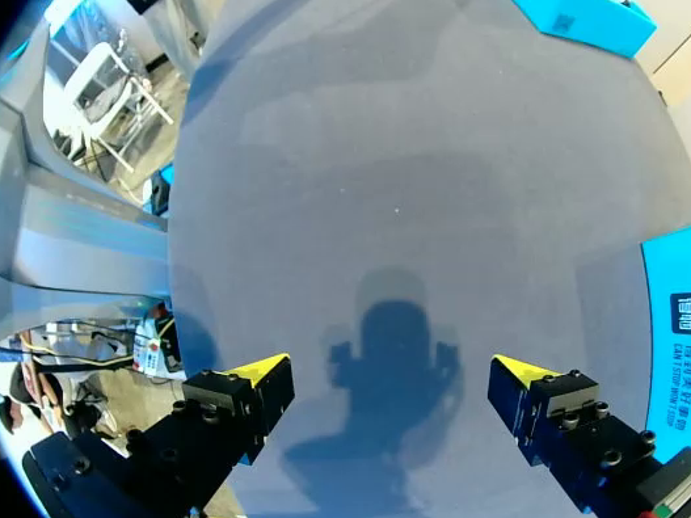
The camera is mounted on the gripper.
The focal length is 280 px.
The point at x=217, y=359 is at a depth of 29.6 cm.
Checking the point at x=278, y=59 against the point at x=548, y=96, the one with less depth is the point at x=548, y=96.
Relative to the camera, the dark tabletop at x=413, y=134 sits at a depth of 28.7 cm.
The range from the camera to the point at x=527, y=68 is 27.2 cm.
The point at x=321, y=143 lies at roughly 30.5 cm from the camera.
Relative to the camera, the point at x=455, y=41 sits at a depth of 29.7 cm.
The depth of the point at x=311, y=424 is 26.8 cm.
